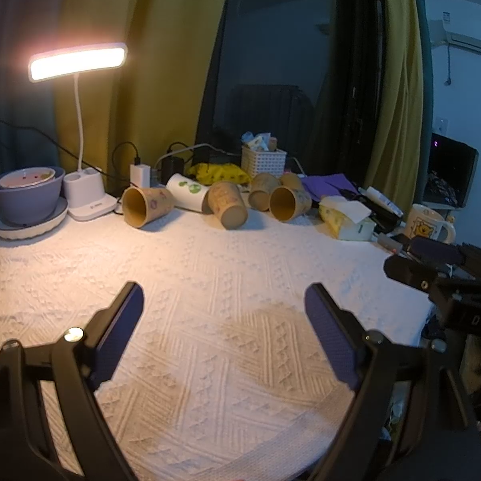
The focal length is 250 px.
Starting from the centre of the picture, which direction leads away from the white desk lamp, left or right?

right

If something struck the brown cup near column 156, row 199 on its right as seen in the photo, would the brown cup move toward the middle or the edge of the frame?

the edge

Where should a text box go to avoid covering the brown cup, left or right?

right

